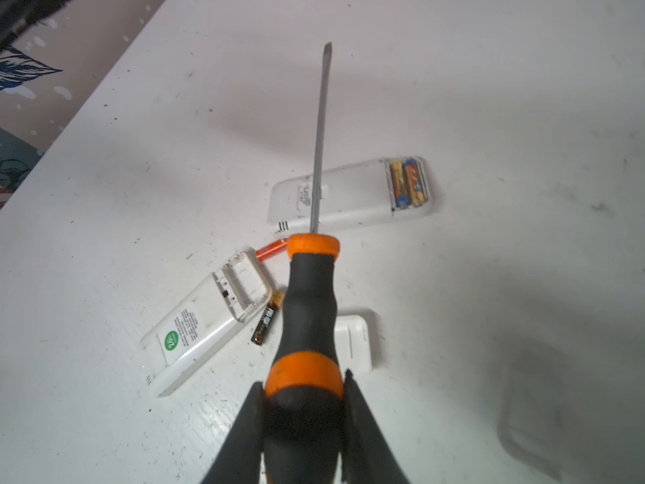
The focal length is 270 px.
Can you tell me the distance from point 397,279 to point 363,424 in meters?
0.148

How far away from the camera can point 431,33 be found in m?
0.283

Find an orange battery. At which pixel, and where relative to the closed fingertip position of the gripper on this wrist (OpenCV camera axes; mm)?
(272, 250), offset (-38, -42, 146)

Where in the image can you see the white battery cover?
(354,339)

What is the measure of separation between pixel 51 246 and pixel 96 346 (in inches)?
7.37

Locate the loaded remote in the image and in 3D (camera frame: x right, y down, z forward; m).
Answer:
(336, 197), at (0.011, -0.035, 0.226)

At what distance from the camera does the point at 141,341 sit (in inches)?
9.26

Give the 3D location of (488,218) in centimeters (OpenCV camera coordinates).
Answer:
(12.0, -1.6, 20.6)

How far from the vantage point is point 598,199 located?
0.191m

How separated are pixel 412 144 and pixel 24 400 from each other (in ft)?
1.522

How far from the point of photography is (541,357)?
0.171 metres

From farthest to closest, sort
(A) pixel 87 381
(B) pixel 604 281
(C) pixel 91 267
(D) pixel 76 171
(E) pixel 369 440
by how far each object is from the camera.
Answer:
(D) pixel 76 171 → (C) pixel 91 267 → (A) pixel 87 381 → (B) pixel 604 281 → (E) pixel 369 440

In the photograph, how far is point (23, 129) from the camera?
0.461 meters

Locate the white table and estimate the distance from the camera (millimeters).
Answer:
(505, 105), 233 millimeters

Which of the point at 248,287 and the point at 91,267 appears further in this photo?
the point at 91,267

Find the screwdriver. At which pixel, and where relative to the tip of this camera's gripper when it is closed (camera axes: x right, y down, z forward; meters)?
(309, 301), offset (0.004, -0.031, -0.008)

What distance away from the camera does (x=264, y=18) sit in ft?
1.263

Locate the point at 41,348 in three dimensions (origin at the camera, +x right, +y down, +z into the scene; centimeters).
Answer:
(-32.1, 11.4, 28.9)

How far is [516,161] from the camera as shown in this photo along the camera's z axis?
0.704 ft

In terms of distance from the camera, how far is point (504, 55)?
0.250 meters

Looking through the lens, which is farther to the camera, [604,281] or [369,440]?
[604,281]

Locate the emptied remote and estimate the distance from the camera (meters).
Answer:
[198, 327], 0.221 meters

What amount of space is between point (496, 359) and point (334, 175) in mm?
167
